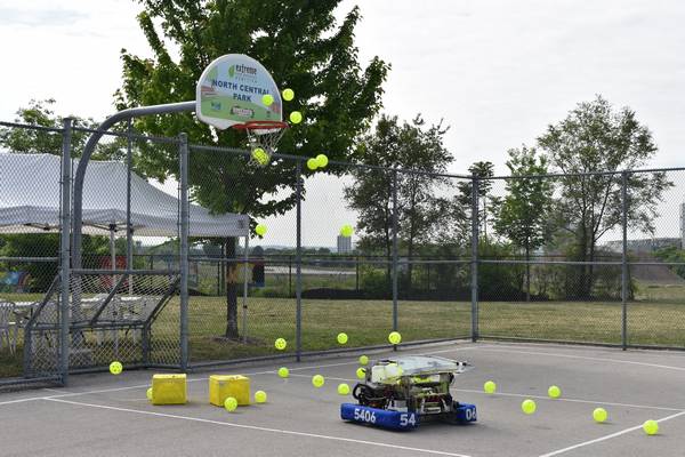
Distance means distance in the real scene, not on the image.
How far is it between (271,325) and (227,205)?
5.86 m

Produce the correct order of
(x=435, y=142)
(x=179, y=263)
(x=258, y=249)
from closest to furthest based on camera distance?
(x=179, y=263)
(x=258, y=249)
(x=435, y=142)

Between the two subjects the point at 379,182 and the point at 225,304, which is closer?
the point at 225,304

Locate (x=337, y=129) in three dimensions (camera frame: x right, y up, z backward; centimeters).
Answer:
(-10, 201, -1919)

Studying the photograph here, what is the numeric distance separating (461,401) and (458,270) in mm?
12708

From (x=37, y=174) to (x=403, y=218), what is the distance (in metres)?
12.7

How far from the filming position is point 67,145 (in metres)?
12.8

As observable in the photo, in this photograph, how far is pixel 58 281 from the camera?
13.5 meters

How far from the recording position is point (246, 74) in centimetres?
1583

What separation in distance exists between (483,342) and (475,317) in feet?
1.97

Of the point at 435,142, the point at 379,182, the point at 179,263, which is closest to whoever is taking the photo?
the point at 179,263

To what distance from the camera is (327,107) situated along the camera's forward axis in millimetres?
19359

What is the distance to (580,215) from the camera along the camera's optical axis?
2214 centimetres

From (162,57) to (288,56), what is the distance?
260cm

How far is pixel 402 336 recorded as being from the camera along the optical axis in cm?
2183

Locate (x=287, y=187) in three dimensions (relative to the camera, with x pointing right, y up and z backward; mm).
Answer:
(-1063, 778, -18062)

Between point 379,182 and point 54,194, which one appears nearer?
point 54,194

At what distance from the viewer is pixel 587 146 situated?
146 feet

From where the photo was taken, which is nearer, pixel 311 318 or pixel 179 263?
pixel 179 263

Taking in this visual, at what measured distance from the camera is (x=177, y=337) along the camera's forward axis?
65.4ft

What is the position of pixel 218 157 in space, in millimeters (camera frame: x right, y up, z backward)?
(-2311, 1331, -17547)

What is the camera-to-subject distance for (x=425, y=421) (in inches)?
400

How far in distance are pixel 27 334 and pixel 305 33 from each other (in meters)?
8.88
